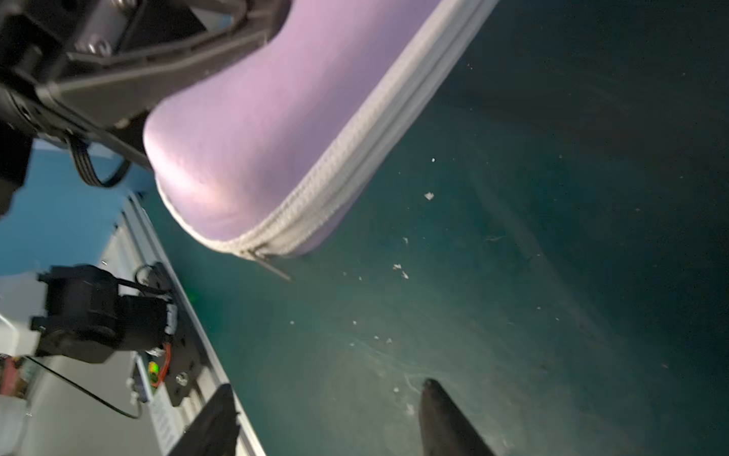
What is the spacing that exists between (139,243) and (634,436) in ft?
2.182

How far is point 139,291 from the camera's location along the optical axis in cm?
45.8

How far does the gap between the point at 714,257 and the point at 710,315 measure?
0.027m

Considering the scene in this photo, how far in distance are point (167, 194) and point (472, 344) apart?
21.2 centimetres

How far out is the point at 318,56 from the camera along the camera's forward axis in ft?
0.318

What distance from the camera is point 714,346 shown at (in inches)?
7.51

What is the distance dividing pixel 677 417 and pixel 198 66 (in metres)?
0.260

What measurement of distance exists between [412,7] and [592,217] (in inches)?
7.42

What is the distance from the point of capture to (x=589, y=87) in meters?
0.246

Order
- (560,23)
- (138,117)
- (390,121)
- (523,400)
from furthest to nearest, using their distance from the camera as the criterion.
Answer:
(560,23), (523,400), (138,117), (390,121)

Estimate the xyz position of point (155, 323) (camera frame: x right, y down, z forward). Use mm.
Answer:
(-268, 113, 408)

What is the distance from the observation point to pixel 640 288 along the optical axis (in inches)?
8.22

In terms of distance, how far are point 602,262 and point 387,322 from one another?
142 mm

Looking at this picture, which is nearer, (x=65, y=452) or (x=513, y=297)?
(x=513, y=297)

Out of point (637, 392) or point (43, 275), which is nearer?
point (637, 392)

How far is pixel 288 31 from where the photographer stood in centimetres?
10.2

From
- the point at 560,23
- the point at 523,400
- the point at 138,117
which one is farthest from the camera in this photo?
the point at 560,23

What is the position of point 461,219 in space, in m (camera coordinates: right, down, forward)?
(0.070, -0.006, 0.269)

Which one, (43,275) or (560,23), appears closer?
(560,23)

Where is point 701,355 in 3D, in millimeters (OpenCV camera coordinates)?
(161, 57, 192)

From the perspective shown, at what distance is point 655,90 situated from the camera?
0.745 ft

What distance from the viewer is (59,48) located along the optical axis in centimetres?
11.3

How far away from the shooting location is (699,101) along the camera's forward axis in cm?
21.6
